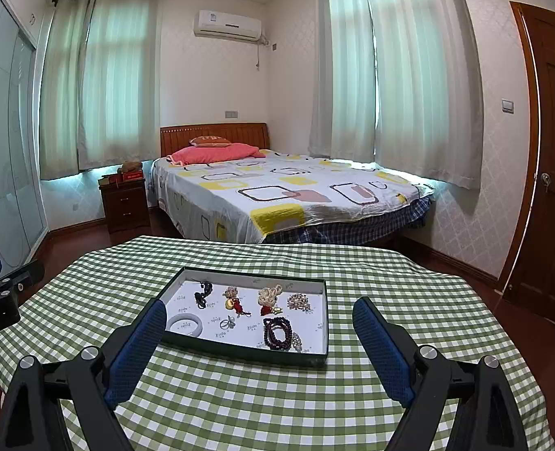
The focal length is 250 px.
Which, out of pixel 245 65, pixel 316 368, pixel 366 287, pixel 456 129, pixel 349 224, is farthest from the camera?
pixel 245 65

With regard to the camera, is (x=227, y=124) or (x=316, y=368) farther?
(x=227, y=124)

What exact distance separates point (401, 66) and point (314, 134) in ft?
3.669

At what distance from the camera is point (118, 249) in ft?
2.339

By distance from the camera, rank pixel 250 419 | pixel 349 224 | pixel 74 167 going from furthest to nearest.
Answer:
pixel 74 167 → pixel 349 224 → pixel 250 419

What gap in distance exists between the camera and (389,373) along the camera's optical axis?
7.5 cm

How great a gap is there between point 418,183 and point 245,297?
1.639 m

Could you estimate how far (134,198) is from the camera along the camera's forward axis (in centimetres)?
207.8

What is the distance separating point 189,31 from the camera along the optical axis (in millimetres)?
2138

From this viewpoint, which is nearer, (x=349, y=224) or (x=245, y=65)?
(x=349, y=224)

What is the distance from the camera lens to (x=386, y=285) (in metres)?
0.558

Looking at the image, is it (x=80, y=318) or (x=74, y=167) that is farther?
(x=74, y=167)

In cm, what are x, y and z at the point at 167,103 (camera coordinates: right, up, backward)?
(-116.9, 134.6, -232.6)

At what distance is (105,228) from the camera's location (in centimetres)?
213.0

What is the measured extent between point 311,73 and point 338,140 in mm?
862

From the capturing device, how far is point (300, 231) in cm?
94.1

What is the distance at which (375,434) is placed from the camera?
0.225m

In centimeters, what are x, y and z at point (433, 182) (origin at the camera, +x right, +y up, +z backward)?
(113.7, 31.9, -156.0)

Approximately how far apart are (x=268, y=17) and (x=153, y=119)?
208.0cm

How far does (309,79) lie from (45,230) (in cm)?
318.9

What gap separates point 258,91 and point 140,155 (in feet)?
5.471

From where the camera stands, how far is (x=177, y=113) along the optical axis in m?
2.427

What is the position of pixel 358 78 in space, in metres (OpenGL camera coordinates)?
(0.686, 1.207, -1.736)
